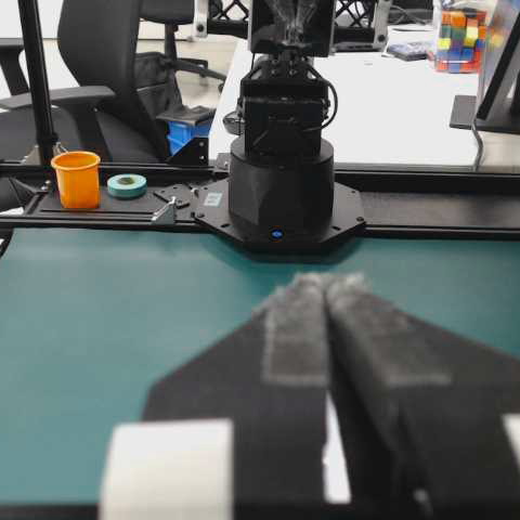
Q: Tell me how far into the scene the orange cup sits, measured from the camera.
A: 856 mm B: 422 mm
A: A
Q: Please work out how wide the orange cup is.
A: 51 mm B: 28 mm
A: A
